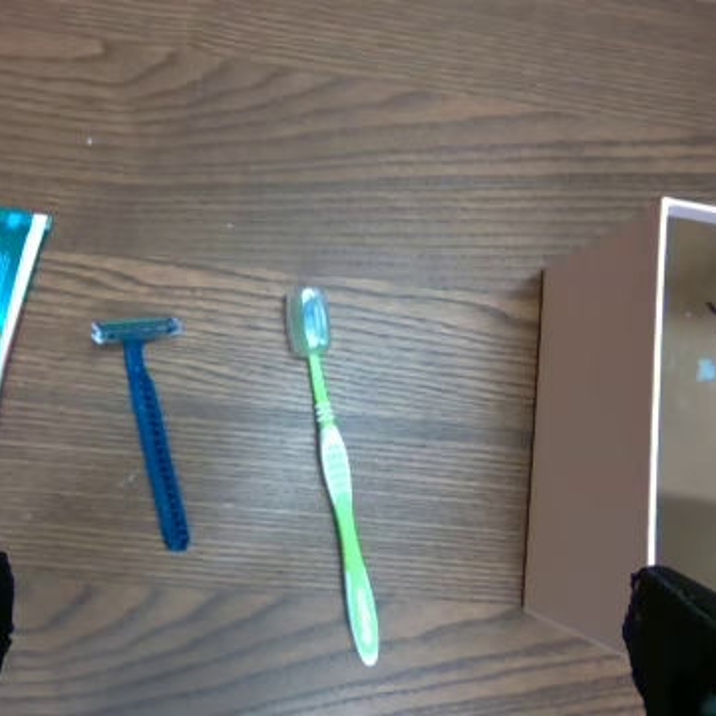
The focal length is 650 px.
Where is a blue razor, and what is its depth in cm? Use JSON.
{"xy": [112, 331], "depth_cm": 30.5}
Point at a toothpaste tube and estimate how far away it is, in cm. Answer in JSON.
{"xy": [10, 229], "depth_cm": 31.7}
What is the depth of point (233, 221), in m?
0.34
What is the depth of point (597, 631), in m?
0.27
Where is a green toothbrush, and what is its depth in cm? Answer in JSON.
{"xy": [307, 299], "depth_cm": 31.7}
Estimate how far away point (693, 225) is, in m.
0.28
